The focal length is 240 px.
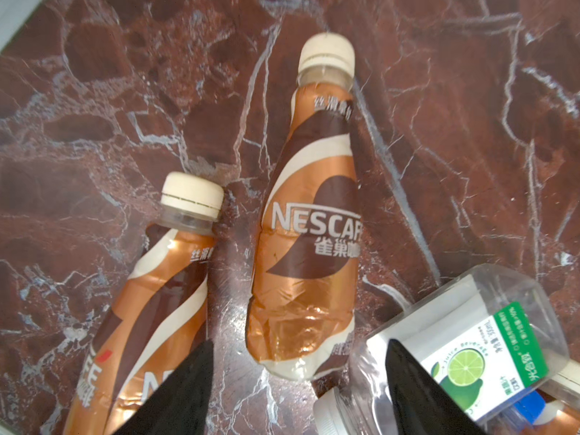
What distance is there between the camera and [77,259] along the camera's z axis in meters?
0.162

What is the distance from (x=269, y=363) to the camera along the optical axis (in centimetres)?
11.3

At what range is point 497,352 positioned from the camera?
141mm

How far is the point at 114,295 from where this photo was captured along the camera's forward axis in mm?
166

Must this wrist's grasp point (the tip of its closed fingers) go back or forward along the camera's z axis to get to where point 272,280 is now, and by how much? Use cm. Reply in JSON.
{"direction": "forward", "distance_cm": 1.9}

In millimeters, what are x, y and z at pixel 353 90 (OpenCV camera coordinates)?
(43, -80, 162)

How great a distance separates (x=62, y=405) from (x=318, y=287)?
0.651 feet

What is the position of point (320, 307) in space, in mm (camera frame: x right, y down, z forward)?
(14, 38, 111)

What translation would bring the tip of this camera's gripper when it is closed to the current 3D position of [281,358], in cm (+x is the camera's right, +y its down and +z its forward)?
(-0.6, 0.9, 1.6)

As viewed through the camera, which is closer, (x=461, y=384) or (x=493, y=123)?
(x=461, y=384)

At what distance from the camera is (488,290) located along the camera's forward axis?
5.73 inches

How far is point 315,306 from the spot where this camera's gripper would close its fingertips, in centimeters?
2.3

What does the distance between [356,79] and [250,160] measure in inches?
3.44

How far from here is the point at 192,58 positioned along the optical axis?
0.508 ft

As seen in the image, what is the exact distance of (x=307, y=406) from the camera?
0.595 feet

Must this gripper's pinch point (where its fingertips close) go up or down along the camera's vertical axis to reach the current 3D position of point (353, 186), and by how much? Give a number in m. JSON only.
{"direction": "up", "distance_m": 0.065}

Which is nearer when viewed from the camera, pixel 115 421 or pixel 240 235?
pixel 115 421

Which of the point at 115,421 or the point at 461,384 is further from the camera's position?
the point at 461,384

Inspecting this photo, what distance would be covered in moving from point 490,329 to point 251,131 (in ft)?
0.605

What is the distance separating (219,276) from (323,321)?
8.5 cm

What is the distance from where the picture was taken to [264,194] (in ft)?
0.542

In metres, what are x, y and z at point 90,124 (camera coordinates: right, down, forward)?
(-0.123, -0.054, 0.155)

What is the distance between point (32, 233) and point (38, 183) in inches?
1.17

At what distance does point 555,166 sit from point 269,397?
0.265 m

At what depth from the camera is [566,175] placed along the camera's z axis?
176mm

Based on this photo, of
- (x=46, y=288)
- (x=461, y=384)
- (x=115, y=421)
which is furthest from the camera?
(x=46, y=288)

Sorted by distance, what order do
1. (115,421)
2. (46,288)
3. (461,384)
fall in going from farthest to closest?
(46,288), (461,384), (115,421)
